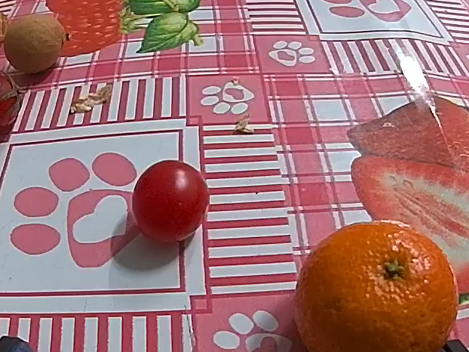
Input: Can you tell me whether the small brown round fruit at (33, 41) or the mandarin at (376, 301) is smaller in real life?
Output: The small brown round fruit.
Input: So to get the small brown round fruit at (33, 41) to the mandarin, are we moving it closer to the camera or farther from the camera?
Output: Closer.
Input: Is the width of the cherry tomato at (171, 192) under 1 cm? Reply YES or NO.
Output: NO.
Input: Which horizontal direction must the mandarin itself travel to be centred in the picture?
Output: Left.
